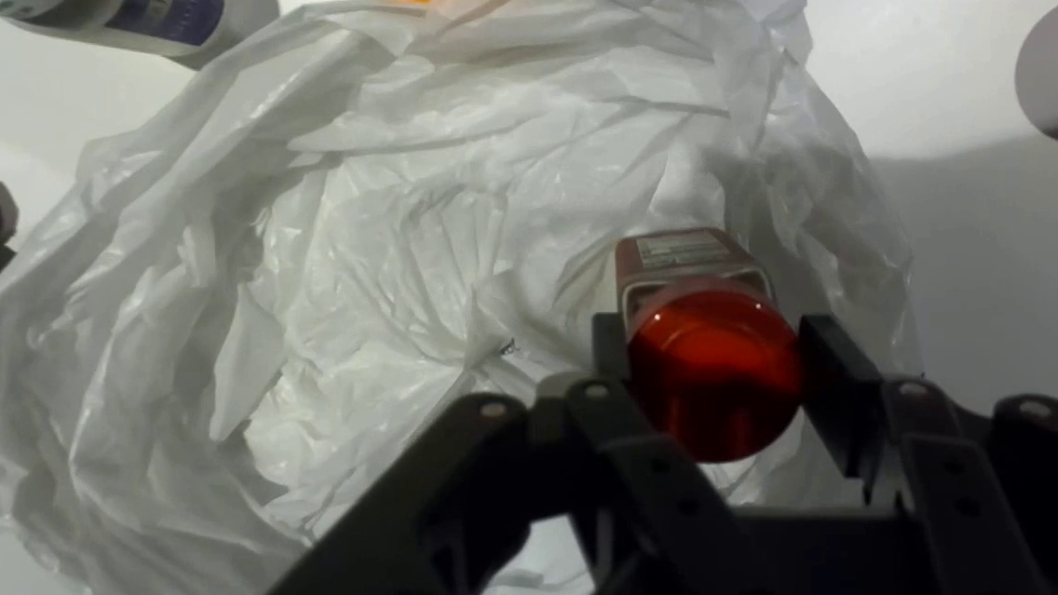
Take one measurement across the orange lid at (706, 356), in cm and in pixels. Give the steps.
Physical size ≈ 4.4 cm
Endpoints: (657, 293), (771, 440)
Size in pixels = √((771 - 657)² + (440 - 293)²) = 186 px
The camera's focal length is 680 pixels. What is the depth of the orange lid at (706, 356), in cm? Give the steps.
Distance = focal length · physical size / size in pixels = 680 · 4.4 / 186 = 16.1 cm
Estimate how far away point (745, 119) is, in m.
0.207
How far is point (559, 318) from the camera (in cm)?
25.2
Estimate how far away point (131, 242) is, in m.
0.223
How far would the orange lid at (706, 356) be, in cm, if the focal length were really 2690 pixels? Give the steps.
Distance = focal length · physical size / size in pixels = 2690 · 4.4 / 186 = 63.6 cm
